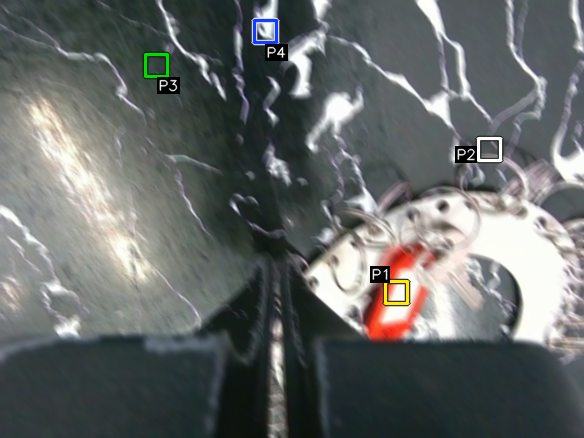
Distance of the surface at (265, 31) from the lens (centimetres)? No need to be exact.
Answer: Roughly 12 cm
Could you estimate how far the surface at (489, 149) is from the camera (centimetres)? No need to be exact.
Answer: Roughly 15 cm
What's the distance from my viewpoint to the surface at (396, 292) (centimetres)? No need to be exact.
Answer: Roughly 17 cm
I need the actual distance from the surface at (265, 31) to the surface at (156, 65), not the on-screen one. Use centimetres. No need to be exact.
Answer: Roughly 3 cm
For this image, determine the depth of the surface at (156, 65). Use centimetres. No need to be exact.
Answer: Roughly 11 cm
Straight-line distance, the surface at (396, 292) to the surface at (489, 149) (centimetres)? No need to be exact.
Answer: Roughly 7 cm
